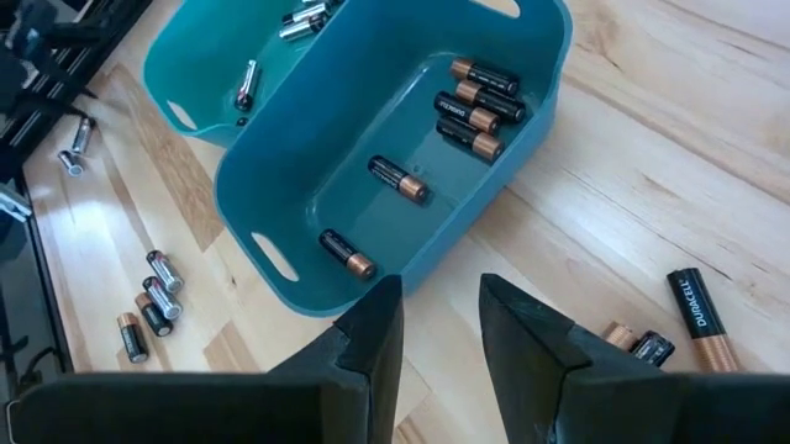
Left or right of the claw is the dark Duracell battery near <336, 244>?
left
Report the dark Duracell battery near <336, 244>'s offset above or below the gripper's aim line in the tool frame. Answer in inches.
2.2 in down
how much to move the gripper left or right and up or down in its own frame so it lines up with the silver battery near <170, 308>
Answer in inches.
8.2 in left, then 5.1 in down
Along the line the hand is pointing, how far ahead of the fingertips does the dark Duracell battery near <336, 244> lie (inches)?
6.4 in
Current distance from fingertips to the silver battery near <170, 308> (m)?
0.316 m
